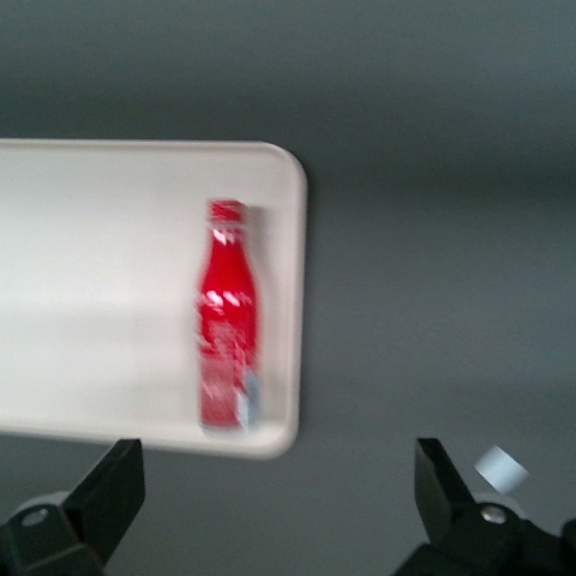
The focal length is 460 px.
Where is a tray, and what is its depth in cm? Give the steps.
Position in the image: (59, 276)
Edge pixels: (105, 441), (111, 142)
Apparent size = sqrt((111 - 105)**2 + (441 - 142)**2) = 299 px
Physical size ~ 27.5 cm
Distance = focal length * physical size / apparent size = 460 * 27.5 / 299 = 42.3 cm
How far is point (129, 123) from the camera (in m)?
0.407
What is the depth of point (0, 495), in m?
0.445
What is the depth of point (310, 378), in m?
0.414
